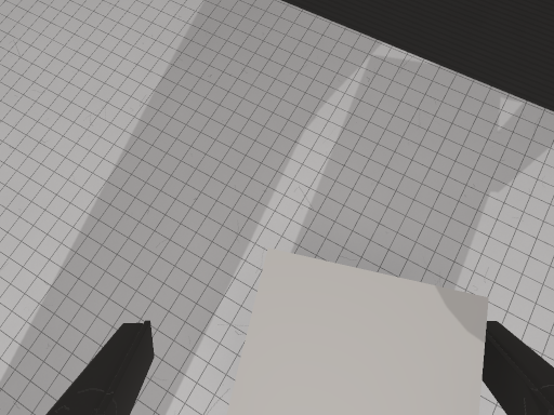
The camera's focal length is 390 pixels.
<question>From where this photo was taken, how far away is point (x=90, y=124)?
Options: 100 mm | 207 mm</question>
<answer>207 mm</answer>
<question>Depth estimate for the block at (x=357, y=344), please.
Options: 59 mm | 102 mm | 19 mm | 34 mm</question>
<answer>102 mm</answer>
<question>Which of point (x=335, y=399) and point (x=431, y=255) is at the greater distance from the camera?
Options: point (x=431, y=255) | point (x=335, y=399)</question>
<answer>point (x=431, y=255)</answer>
